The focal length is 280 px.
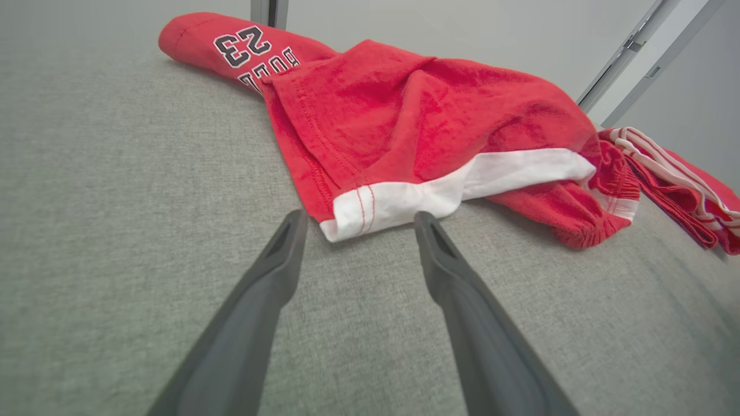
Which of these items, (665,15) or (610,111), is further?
(610,111)

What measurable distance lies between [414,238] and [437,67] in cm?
12.1

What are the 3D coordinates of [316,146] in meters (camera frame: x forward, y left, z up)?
(0.169, 0.031, 0.032)

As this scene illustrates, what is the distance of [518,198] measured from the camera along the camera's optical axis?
17.6cm

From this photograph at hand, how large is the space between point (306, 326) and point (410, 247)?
6.6 centimetres

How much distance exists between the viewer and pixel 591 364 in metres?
0.136

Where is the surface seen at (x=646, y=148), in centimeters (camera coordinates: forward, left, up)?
(30.9, -32.0, 5.9)

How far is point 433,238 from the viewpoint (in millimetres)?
89

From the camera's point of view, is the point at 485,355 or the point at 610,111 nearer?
the point at 485,355

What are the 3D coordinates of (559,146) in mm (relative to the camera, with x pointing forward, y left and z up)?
(166, -115, 32)

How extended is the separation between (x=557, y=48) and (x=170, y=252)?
3.232ft

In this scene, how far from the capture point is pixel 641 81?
817 millimetres

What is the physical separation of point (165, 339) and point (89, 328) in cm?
2.5

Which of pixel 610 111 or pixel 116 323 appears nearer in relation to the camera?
pixel 116 323

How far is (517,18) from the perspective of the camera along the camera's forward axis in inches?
25.94

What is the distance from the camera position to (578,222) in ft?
0.554

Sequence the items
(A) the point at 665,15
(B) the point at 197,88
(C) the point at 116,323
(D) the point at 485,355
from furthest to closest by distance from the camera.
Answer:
(A) the point at 665,15, (B) the point at 197,88, (C) the point at 116,323, (D) the point at 485,355

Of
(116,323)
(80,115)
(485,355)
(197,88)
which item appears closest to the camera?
(485,355)

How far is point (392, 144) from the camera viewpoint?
156 millimetres

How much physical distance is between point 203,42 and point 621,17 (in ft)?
3.475

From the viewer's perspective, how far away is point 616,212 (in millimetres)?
204

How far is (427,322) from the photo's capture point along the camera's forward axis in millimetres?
125

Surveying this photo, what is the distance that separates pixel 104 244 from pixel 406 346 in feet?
0.422
